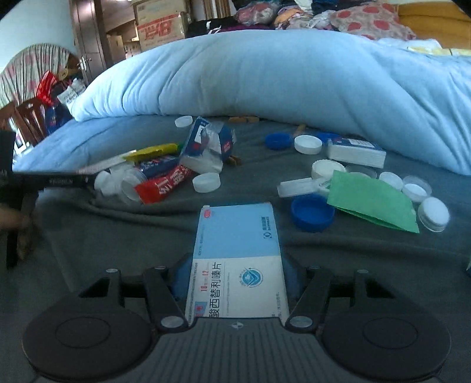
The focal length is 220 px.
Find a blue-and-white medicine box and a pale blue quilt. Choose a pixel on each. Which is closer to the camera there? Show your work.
Blue-and-white medicine box: pixel (237, 259), depth ≈ 11.3 cm
Pale blue quilt: pixel (279, 73), depth ≈ 33.3 cm
Compare the depths: 11.3 < 33.3
Answer: blue-and-white medicine box
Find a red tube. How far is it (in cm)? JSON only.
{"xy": [164, 185], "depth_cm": 25.1}
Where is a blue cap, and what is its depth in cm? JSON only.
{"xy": [312, 212], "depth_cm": 19.3}
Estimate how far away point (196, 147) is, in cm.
26.0
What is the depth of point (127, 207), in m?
0.235
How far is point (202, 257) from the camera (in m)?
0.115
